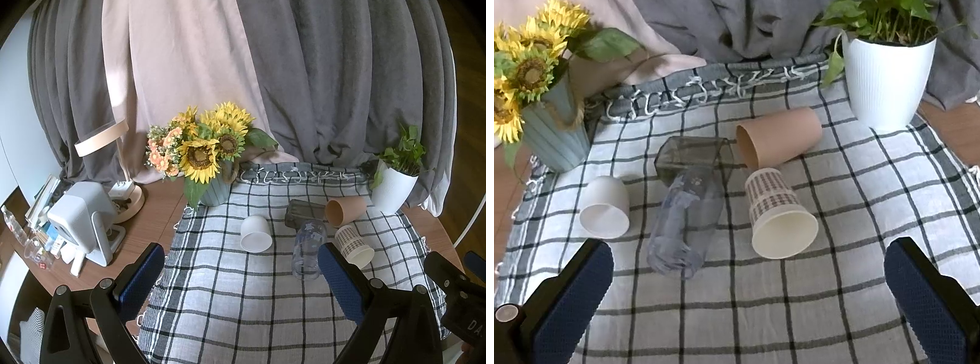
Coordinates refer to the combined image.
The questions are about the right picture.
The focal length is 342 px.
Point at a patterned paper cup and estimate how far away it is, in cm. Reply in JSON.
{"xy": [778, 219], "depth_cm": 33.8}
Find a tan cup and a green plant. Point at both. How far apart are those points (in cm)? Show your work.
Tan cup: at (778, 136), depth ≈ 44.4 cm
Green plant: at (890, 69), depth ≈ 41.3 cm
Offset in the image plane ≈ 17.1 cm
Depth offset = 44.4 − 41.3 = 3.1 cm
Distance = √(offset in the image plane² + depth offset²) = √(17.1² + 3.1²) = 17.4 cm
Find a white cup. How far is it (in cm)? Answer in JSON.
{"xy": [604, 215], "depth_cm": 40.2}
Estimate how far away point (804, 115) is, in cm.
46.5
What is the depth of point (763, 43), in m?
0.613
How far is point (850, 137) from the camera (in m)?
0.500
